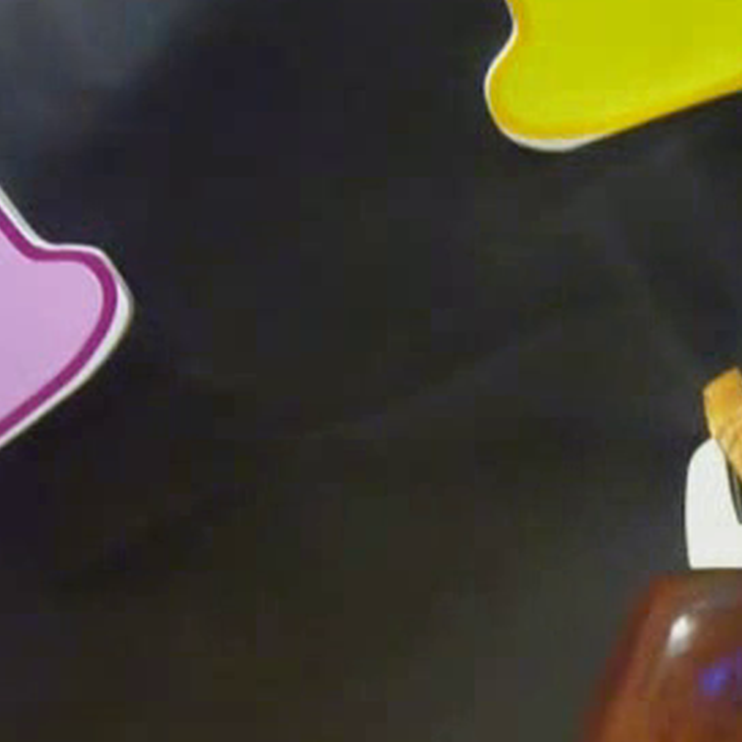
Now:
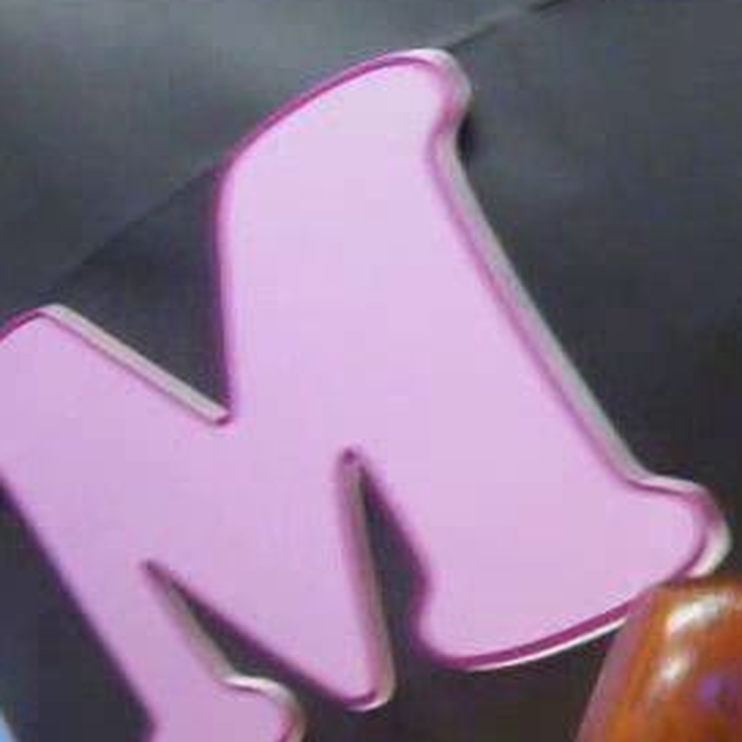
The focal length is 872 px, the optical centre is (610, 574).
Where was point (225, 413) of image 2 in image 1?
out of view
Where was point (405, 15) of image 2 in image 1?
out of view
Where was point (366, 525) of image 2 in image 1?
out of view
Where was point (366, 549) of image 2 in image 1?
out of view
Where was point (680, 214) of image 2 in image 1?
out of view
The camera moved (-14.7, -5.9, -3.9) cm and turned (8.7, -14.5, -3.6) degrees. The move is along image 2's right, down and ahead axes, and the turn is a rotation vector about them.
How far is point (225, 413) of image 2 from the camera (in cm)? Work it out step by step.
In image 1: out of view, so can't triangulate
Depth ≈ 36.3 cm
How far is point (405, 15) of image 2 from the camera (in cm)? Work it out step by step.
In image 1: out of view, so can't triangulate
Depth ≈ 30.8 cm
